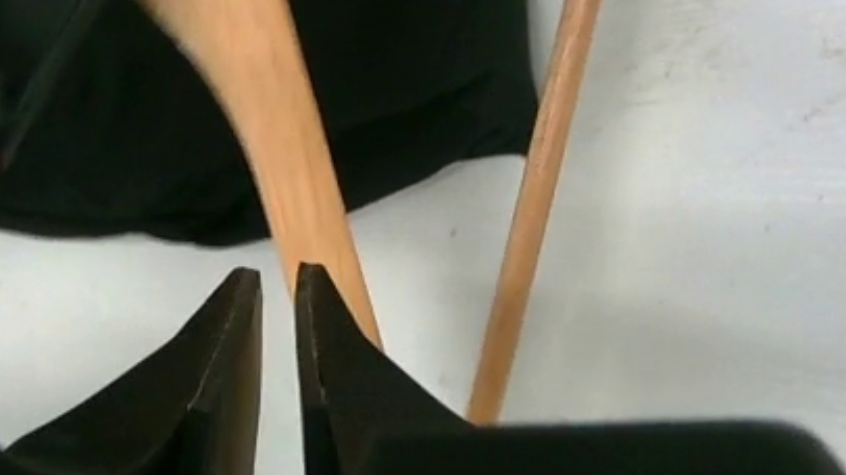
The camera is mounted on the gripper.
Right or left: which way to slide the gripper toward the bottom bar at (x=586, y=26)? right
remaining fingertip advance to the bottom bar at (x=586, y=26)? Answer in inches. Estimated 5.0 in.
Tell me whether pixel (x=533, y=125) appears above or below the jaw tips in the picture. In the picture, pixel (x=533, y=125) is above the jaw tips.
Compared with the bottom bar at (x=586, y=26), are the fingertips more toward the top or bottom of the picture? The fingertips are closer to the bottom edge than the bottom bar at (x=586, y=26).
